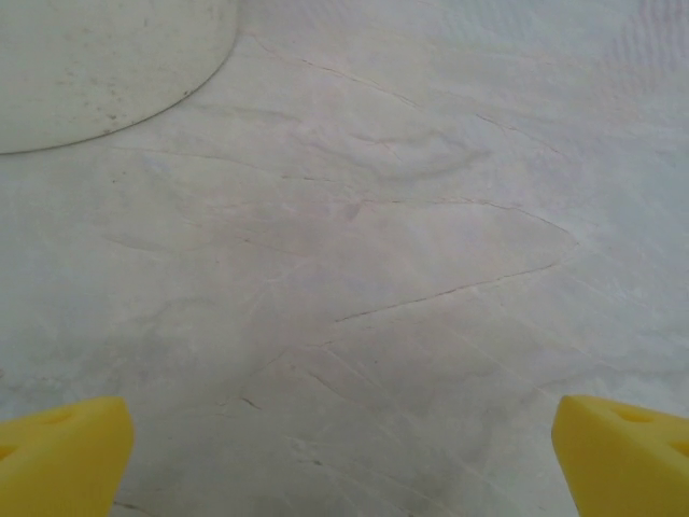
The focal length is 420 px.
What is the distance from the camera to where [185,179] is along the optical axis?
179mm

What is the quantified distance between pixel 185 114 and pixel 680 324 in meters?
0.23

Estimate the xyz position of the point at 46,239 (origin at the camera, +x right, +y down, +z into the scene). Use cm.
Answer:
(-10.8, -0.7, 15.5)

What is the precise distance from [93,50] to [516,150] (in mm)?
194

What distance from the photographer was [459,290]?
6.50 inches

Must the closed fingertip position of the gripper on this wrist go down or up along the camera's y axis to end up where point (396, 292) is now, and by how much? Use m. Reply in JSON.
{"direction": "up", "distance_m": 0.023}

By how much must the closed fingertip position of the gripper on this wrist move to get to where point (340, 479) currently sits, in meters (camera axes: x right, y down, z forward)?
(0.000, 0.029, 0.031)

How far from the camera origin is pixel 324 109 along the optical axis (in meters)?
0.22

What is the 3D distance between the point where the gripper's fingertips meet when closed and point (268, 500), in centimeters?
4.6

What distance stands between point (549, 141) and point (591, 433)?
18.6cm

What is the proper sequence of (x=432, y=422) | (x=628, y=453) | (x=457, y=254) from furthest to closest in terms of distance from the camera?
(x=457, y=254), (x=432, y=422), (x=628, y=453)

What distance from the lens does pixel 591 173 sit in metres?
0.21

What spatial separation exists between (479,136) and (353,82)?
0.07 meters

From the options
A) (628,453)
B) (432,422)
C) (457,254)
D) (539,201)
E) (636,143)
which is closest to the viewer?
(628,453)

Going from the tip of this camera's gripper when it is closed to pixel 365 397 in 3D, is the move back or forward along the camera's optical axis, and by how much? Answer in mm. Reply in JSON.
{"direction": "forward", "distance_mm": 45}

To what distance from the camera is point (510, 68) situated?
261 millimetres

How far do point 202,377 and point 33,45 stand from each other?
0.411ft

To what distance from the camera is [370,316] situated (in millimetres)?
154

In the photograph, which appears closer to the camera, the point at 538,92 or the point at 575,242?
the point at 575,242

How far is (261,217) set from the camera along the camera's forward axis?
6.79 inches

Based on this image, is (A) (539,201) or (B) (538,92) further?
(B) (538,92)

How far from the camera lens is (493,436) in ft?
0.45

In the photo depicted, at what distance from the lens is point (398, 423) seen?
13.4 cm

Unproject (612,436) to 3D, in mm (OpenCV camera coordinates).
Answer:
(49, 32, 75)

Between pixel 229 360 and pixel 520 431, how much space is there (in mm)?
98

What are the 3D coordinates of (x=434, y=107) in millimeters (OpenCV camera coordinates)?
(52, -83, 229)
